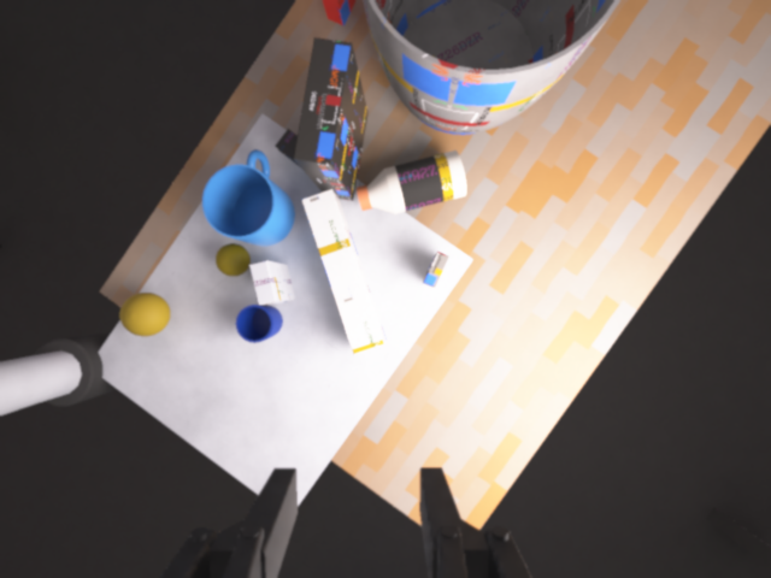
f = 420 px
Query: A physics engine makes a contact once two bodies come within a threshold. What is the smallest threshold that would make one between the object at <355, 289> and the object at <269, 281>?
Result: 5.6cm
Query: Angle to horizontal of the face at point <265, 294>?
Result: 1°
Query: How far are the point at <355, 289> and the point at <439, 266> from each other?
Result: 10.1cm
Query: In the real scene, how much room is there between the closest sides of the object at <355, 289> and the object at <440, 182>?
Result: 2.5cm
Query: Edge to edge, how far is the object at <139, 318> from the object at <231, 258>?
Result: 8.2cm
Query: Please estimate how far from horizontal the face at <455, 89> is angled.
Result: 89°
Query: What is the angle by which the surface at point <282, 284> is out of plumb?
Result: 0°
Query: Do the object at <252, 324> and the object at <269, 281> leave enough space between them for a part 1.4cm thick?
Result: No
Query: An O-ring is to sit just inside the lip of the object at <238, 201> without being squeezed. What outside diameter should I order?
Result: 8.0cm
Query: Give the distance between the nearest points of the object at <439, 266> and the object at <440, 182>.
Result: 6.1cm
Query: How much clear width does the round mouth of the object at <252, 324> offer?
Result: 4.1cm
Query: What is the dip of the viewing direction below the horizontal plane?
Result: 87°
